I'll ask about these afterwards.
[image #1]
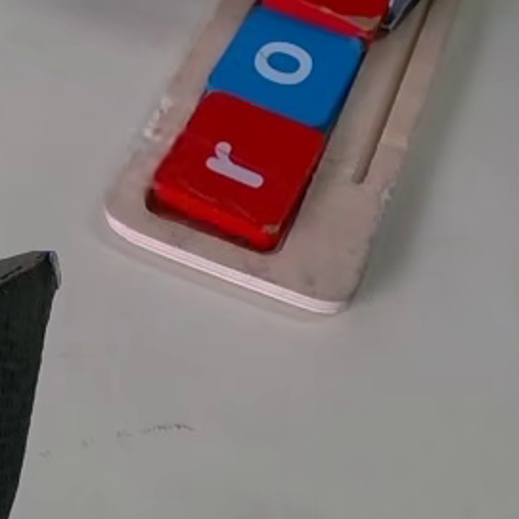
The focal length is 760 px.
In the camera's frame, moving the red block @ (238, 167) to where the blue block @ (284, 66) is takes 1.1 cm right, 2.6 cm up and 1.5 cm forward.
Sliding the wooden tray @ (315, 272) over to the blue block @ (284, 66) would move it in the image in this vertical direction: up.
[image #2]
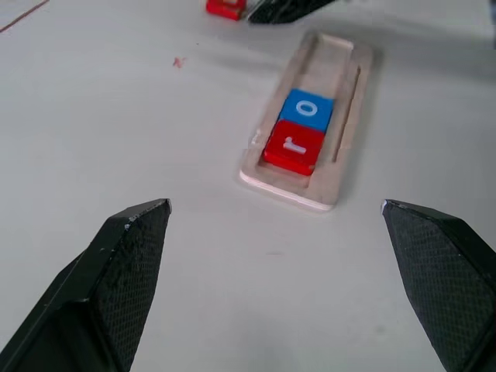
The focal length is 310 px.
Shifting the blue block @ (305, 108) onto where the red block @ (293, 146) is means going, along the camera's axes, 1.1 cm left, 2.7 cm down and 1.8 cm back.
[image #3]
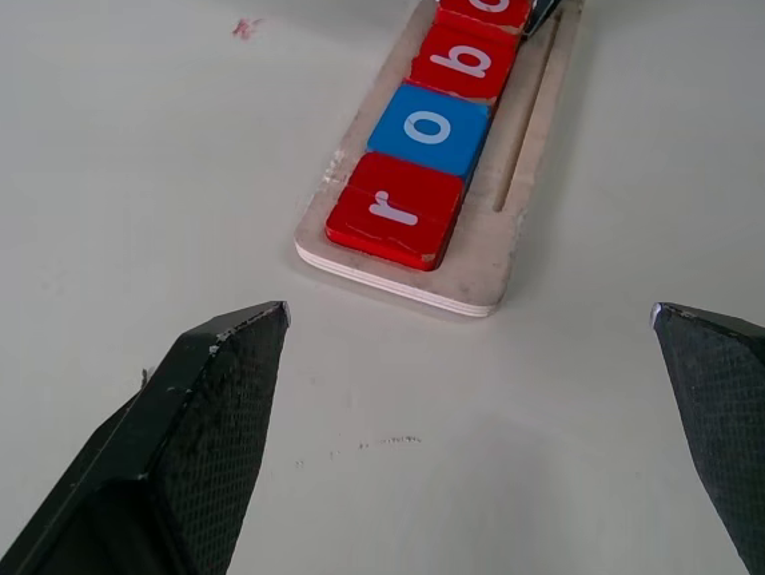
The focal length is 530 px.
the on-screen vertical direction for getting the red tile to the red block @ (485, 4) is up
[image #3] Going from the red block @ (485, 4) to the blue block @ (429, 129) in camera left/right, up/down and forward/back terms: 2.0 cm left, 5.2 cm down and 2.9 cm back.
